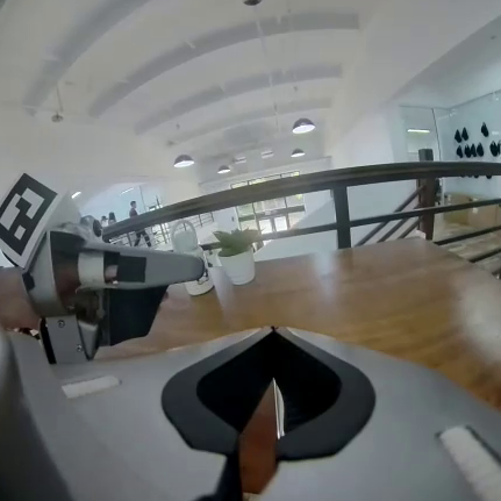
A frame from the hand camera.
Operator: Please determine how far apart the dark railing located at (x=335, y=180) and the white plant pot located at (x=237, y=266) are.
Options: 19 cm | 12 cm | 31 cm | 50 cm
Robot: 50 cm
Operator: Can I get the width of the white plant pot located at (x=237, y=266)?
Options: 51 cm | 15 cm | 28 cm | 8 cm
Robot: 8 cm
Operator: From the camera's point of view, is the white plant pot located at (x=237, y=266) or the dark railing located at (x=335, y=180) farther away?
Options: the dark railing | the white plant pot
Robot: the dark railing
